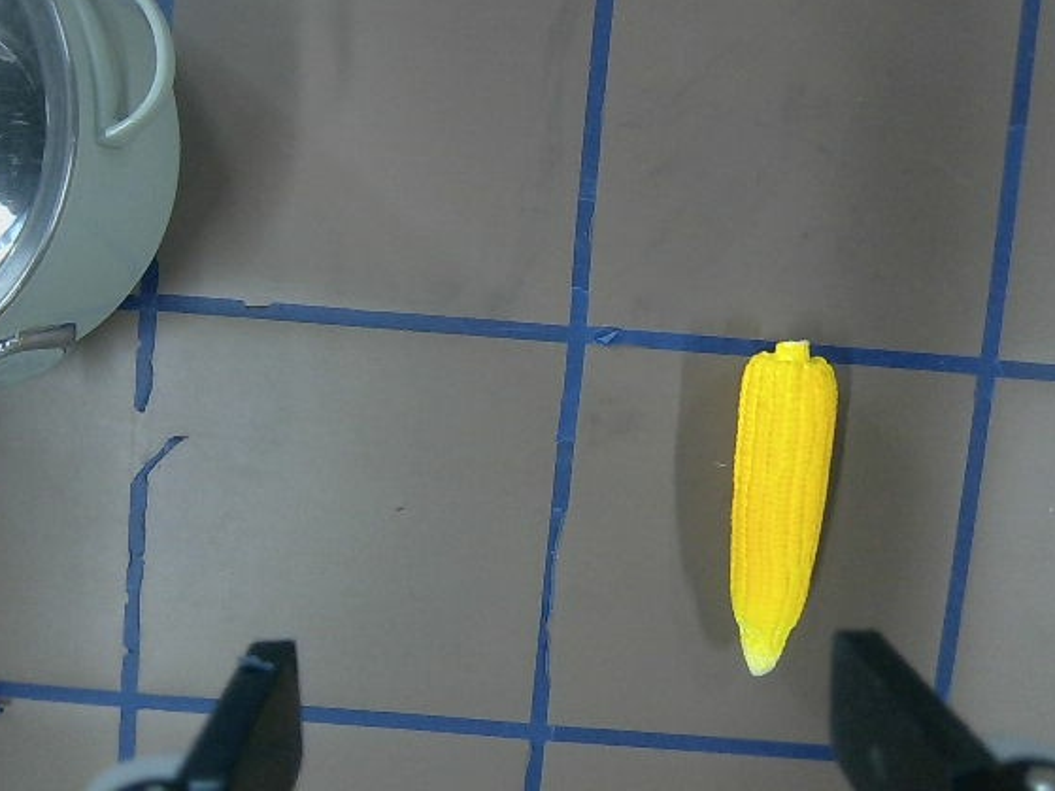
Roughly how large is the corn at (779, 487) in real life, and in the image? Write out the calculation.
Actual size ≈ 18.5 cm
Endpoints: (761, 675), (794, 343)
Size in pixels = sqrt((794 - 761)^2 + (675 - 343)^2) = 334 px
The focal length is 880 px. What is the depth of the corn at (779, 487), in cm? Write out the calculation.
Depth = focal length * actual size / size in pixels = 880 * 18.5 / 334 = 48.7 cm
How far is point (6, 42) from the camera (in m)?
0.43
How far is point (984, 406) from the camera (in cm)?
49.7
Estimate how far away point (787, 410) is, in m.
0.45
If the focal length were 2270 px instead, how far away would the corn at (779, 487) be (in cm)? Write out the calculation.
Depth = focal length * actual size / size in pixels = 2270 * 18.5 / 334 = 125.7 cm
